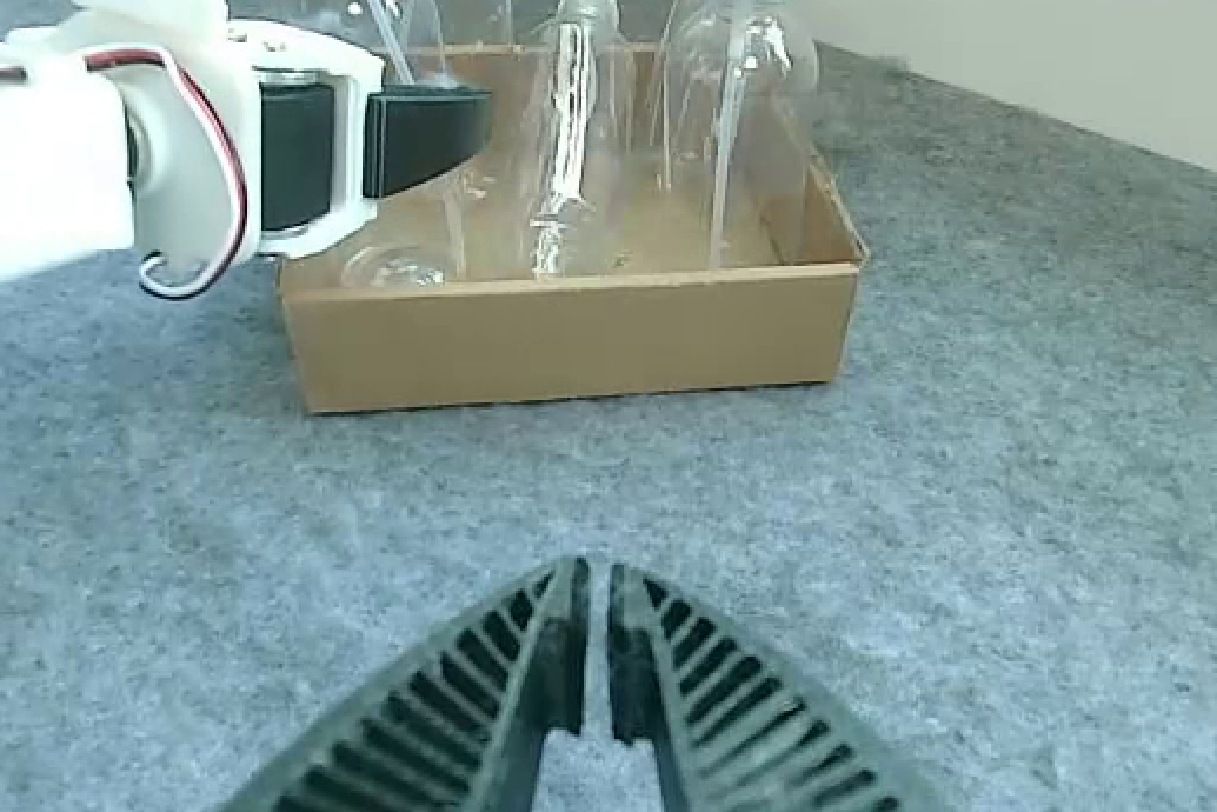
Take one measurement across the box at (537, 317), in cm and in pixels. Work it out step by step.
Physical span ≈ 15.1 cm
Edge pixels: (298, 359), (862, 262)
Span in the image = sqrt((862 - 298)^2 + (359 - 262)^2) = 572 px
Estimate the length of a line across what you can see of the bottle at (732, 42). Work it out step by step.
Physical span ≈ 4.0 cm
Edge pixels: (664, 42), (813, 42)
Span in the image = 813 - 664 = 149 px
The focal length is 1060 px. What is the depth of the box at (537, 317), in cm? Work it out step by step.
Depth = focal length * physical span / span in the image = 1060 * 15.1 / 572 = 28.0 cm
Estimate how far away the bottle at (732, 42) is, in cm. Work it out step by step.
Depth = focal length * physical span / span in the image = 1060 * 4.0 / 149 = 28.5 cm
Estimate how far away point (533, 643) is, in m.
0.111
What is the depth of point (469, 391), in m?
0.291
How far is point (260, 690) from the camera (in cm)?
22.7
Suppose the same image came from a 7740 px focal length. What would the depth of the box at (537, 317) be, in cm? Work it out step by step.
Depth = focal length * physical span / span in the image = 7740 * 15.1 / 572 = 204.3 cm
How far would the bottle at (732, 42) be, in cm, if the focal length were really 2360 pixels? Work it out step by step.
Depth = focal length * physical span / span in the image = 2360 * 4.0 / 149 = 63.4 cm
